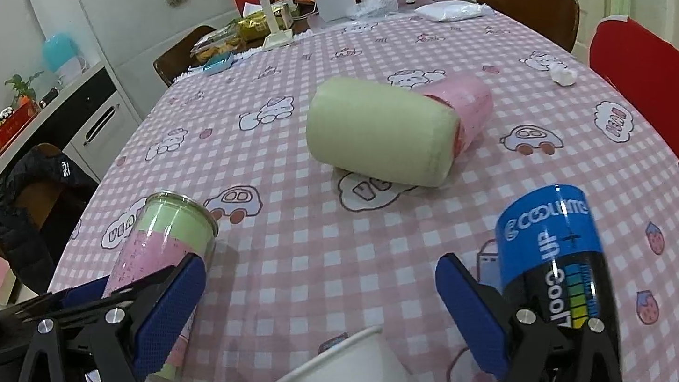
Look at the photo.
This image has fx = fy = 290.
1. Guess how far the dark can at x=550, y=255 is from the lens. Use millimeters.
~95 mm
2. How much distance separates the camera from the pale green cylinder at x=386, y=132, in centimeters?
~19 cm
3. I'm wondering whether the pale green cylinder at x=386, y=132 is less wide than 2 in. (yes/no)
no
